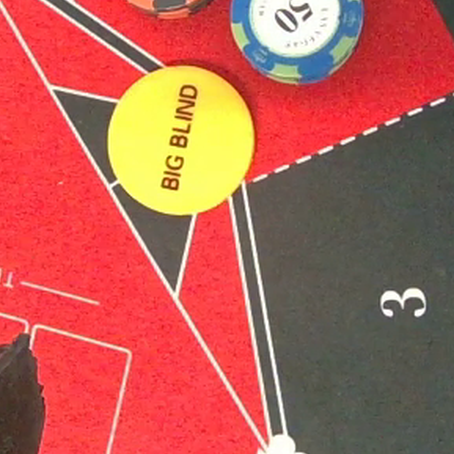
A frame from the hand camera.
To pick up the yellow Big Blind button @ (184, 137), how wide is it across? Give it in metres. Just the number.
0.048
